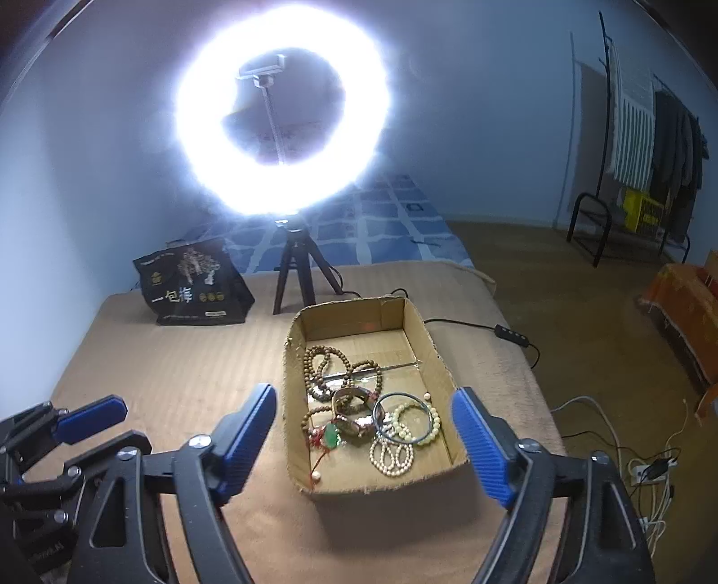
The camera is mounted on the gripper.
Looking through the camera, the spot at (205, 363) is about 40 centimeters away.
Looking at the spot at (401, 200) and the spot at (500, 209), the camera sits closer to the spot at (401, 200).
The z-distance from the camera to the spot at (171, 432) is 29 centimeters.
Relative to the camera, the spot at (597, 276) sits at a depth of 114 centimeters.
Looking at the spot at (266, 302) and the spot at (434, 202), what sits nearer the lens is the spot at (266, 302).
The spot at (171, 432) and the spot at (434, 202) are 174 centimeters apart.
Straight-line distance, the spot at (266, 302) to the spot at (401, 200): 75 centimeters.
